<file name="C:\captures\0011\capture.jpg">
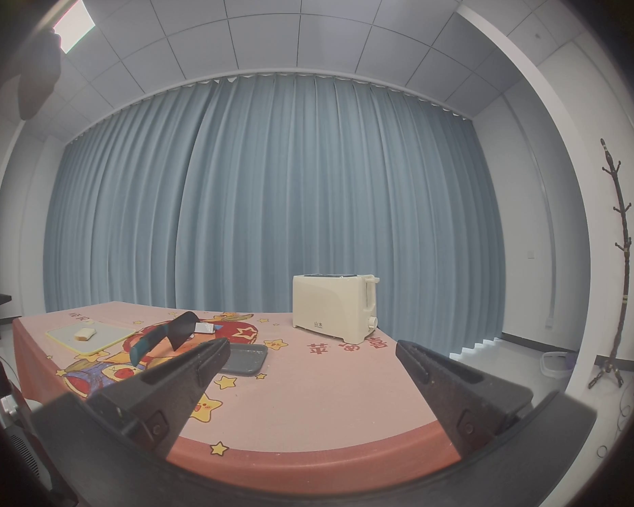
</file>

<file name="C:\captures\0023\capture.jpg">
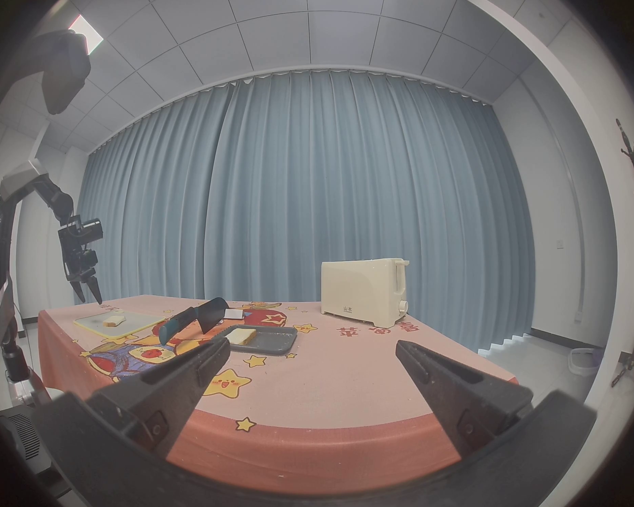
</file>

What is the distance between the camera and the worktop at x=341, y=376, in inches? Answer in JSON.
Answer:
{"value_in": 8.2}
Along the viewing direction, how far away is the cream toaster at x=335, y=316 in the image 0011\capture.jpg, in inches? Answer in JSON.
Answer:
{"value_in": 16.4}
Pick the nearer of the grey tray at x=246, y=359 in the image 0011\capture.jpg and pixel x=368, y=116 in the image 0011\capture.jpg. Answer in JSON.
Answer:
{"value": "grey tray at x=246, y=359 in the image 0011\\capture.jpg"}
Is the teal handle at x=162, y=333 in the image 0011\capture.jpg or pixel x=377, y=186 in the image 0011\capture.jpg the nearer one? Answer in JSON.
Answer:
{"value": "teal handle at x=162, y=333 in the image 0011\\capture.jpg"}
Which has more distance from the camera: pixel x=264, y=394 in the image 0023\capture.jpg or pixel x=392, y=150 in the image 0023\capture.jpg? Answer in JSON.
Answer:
{"value": "pixel x=392, y=150 in the image 0023\\capture.jpg"}
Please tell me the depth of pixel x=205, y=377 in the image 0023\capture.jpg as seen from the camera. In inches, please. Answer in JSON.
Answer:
{"value_in": 2.7}
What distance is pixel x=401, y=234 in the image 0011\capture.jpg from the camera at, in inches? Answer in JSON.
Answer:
{"value_in": 52.6}
